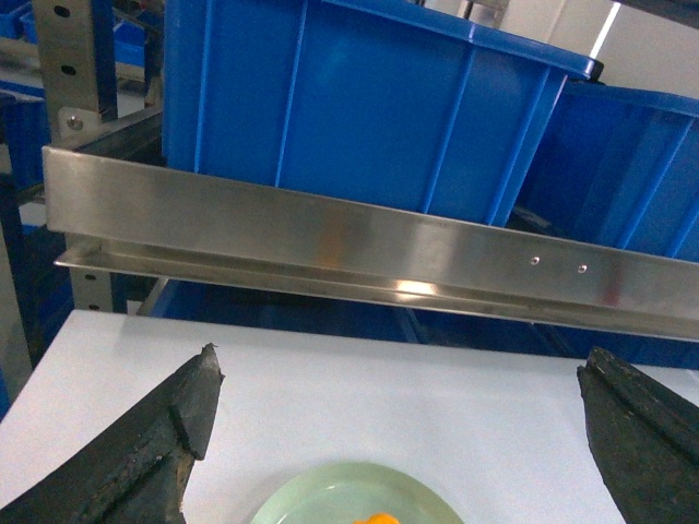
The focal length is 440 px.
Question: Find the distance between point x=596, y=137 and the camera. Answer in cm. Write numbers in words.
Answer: forty-seven centimetres

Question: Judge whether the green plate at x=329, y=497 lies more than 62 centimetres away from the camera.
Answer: no

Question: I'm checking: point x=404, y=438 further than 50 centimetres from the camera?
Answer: no

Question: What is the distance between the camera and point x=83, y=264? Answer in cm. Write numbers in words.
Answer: thirty-eight centimetres

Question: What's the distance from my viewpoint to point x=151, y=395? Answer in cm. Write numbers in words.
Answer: eight centimetres

